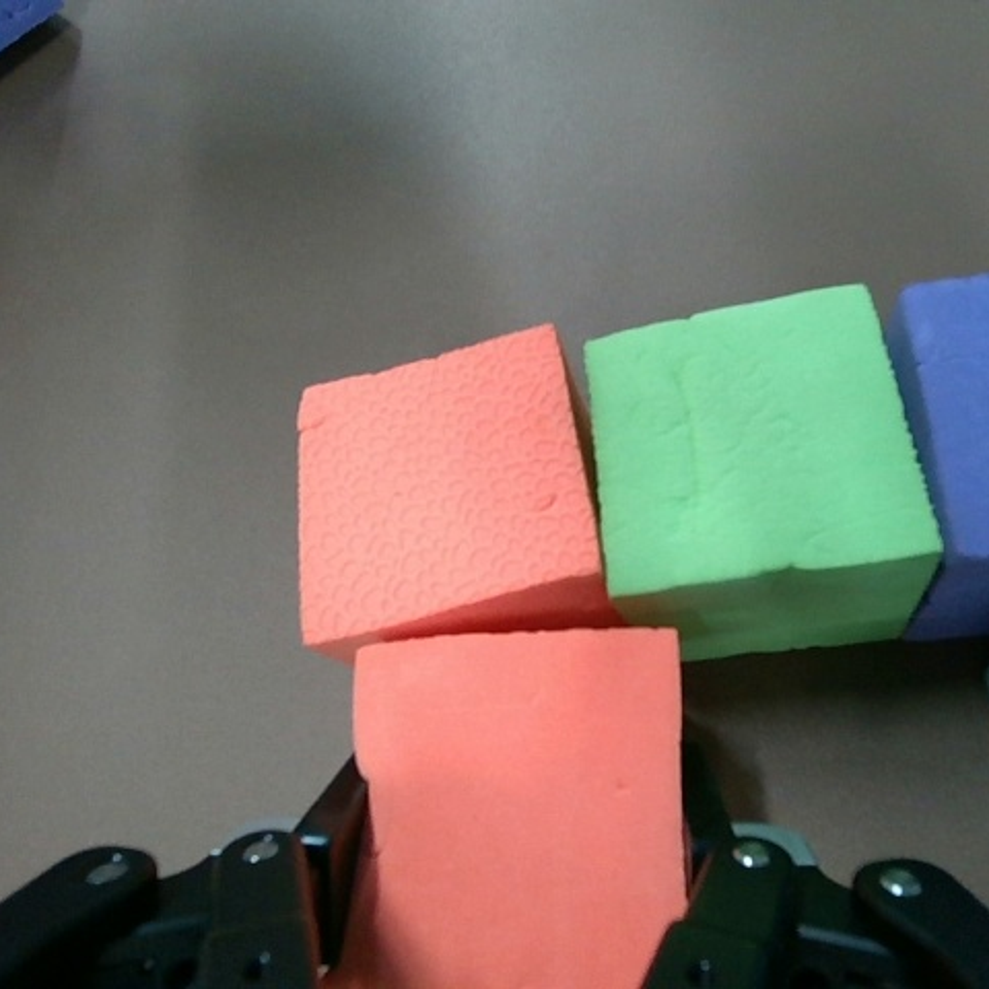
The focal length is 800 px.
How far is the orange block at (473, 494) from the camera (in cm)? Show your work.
True span ≈ 5.9 cm
Endpoints: (300, 526), (585, 474)
Span in pixels = sqrt((585 - 300)^2 + (526 - 474)^2) = 290 px
Distance from the camera = focal length * true span / span in pixels = 800 * 5.9 / 290 = 16.3 cm
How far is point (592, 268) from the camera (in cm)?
25.4
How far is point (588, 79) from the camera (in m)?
0.29
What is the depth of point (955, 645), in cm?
18.7
